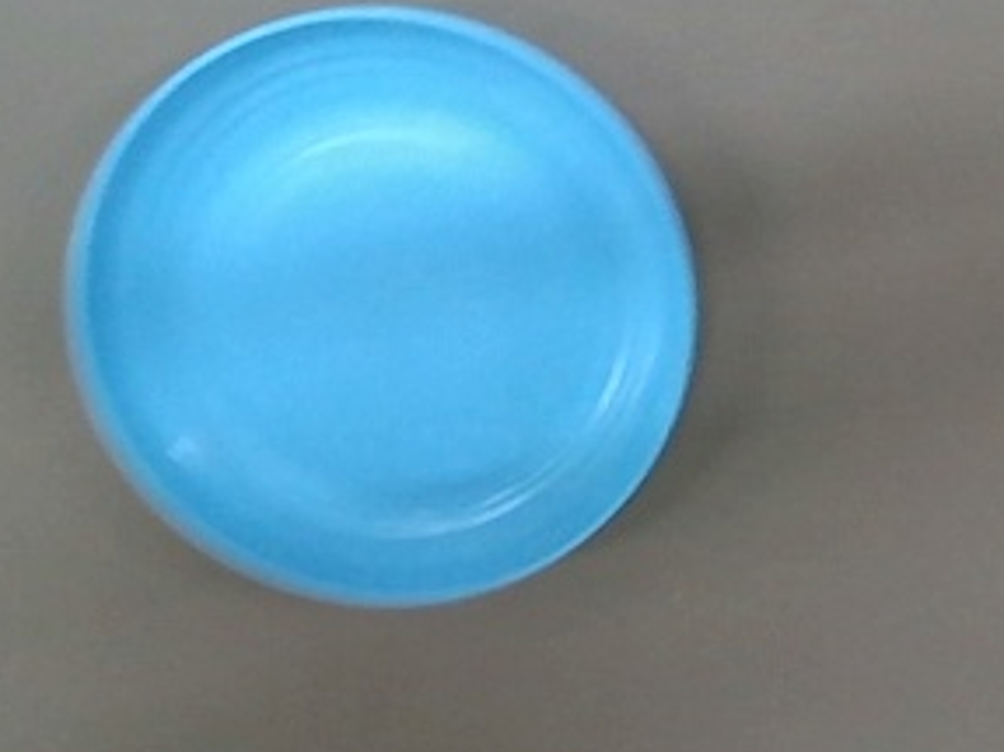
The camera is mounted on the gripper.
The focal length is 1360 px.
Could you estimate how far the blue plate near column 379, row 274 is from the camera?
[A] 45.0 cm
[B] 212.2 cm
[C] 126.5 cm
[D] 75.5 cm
[A] 45.0 cm
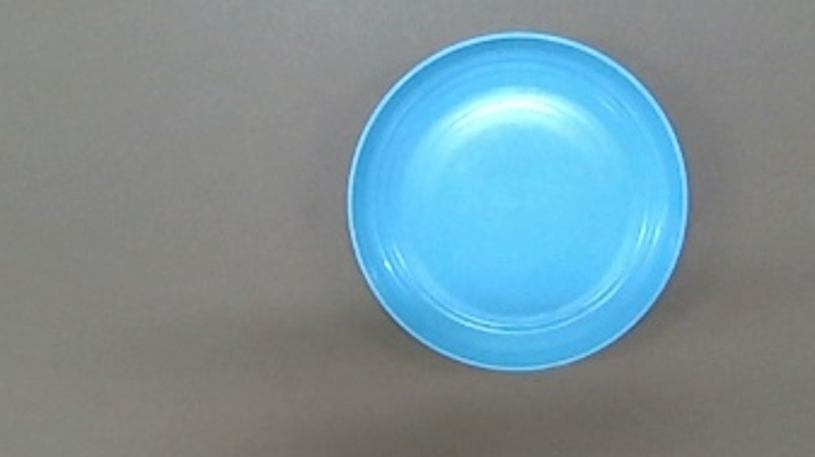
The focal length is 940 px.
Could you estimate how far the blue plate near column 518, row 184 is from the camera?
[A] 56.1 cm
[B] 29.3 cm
[A] 56.1 cm
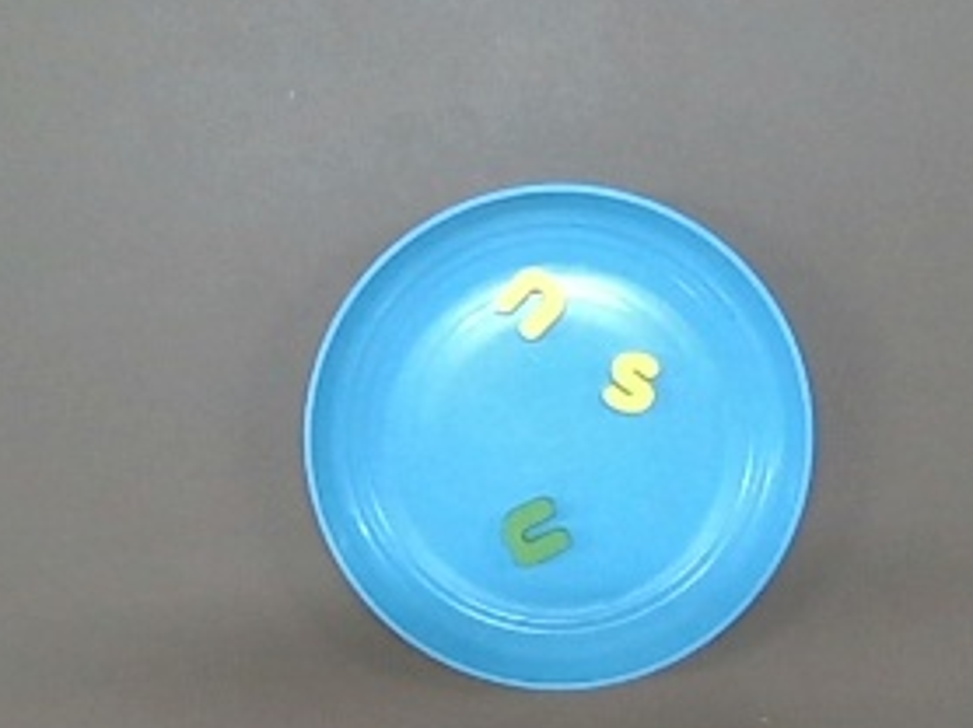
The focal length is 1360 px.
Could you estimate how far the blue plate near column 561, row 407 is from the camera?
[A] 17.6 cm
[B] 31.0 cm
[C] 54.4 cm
[C] 54.4 cm
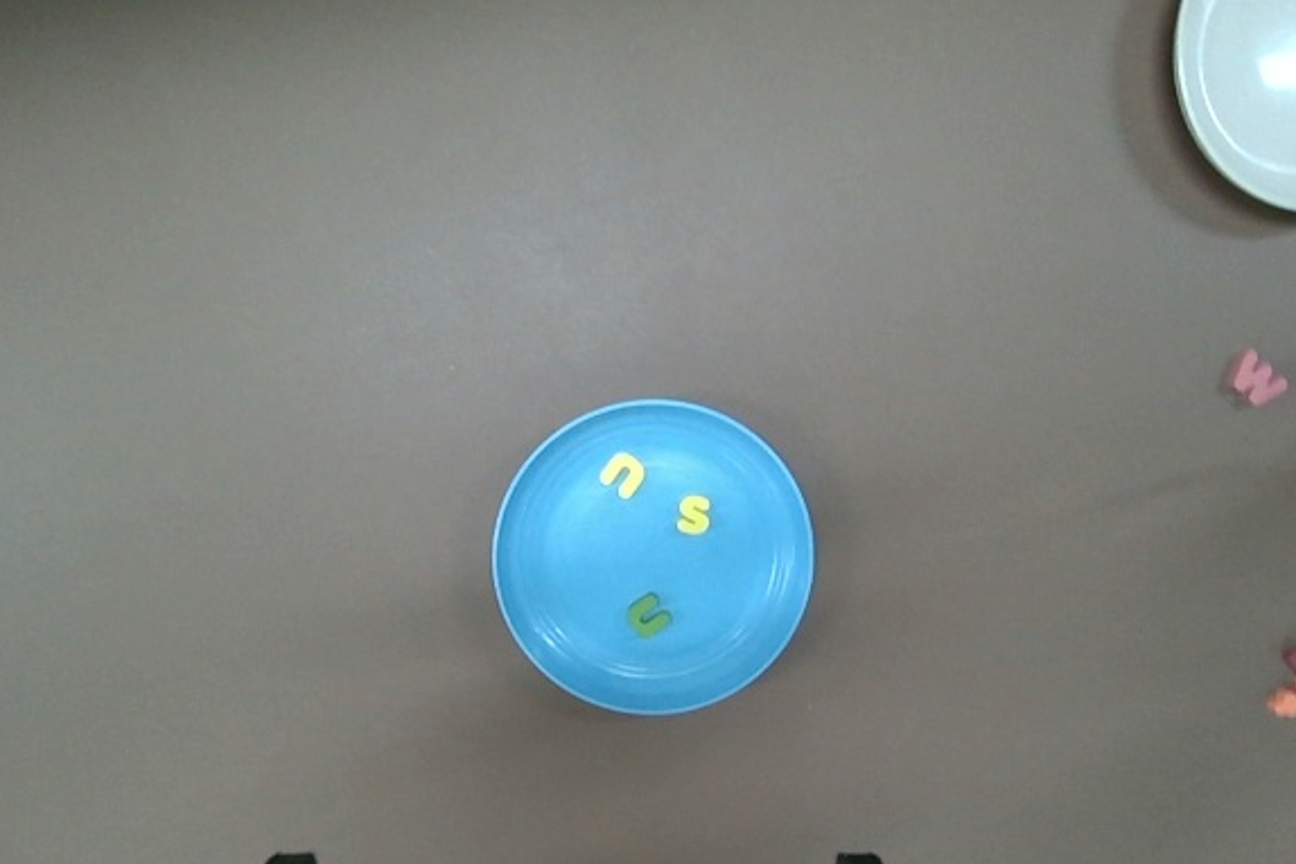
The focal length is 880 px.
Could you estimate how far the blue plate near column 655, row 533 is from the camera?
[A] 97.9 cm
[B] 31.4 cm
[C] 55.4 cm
[C] 55.4 cm
